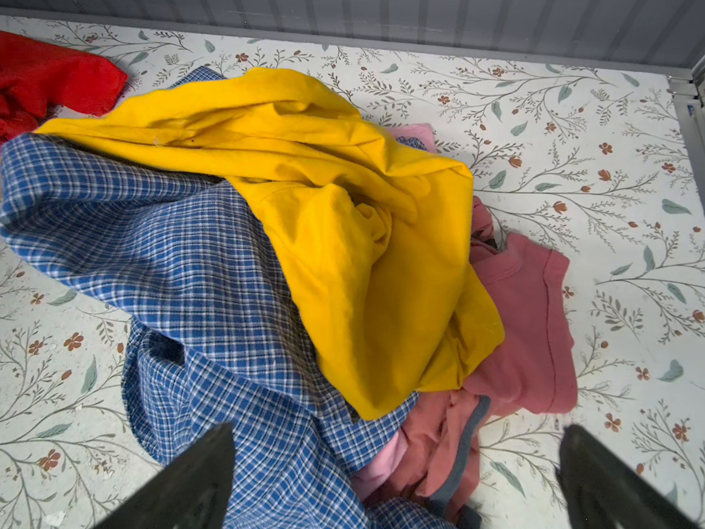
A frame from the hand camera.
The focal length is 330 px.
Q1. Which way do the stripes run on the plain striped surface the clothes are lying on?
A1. The surface under the clothes isn't striped; it is white with a pattern of leaves, stems and small flowers.

Q2. How far must the jaws travel forward to reach the level of the yellow shiny garment near (352, 224)?
A2. 0.107 m.

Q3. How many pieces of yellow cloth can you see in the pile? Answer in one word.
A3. One

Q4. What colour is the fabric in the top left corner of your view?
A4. Bright red

Q5. What's the image-vertical offset of the yellow shiny garment near (352, 224) from the gripper's line in the wrist camera?
A5. 0.020 m up.

Q6. For alignment with the yellow shiny garment near (352, 224), would you move the gripper left or right?
A6. Left.

